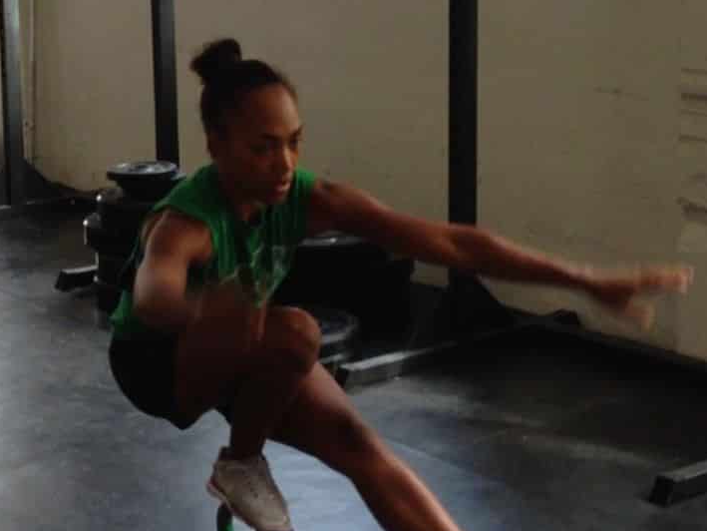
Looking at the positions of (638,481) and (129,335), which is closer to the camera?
(129,335)

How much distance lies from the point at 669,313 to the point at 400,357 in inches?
27.0

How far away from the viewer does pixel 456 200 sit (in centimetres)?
417

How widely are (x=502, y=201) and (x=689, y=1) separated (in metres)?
0.88

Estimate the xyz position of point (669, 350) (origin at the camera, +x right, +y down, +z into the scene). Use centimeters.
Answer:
(78, 21, 419)

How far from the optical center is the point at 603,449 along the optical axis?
11.7 ft

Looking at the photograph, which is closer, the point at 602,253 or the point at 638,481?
the point at 638,481

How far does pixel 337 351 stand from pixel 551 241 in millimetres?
720

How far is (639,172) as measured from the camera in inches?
168

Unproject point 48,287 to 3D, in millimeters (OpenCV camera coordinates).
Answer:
(-908, 67, 5080)

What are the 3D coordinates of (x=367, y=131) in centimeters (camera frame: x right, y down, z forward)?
(4, -40, 508)

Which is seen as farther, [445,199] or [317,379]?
[445,199]

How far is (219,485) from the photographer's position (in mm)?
2524

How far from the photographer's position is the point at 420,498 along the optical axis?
2390 millimetres

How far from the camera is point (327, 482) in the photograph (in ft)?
11.1

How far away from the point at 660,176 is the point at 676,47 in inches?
12.7

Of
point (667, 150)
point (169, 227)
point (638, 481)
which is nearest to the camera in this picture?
point (169, 227)

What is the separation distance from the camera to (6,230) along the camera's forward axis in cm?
590

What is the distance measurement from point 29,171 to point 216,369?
4.01 m

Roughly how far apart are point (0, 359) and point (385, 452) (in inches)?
83.2

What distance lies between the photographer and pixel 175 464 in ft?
11.6

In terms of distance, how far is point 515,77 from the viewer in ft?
14.9

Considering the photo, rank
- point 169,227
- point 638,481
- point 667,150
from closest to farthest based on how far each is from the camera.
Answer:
1. point 169,227
2. point 638,481
3. point 667,150
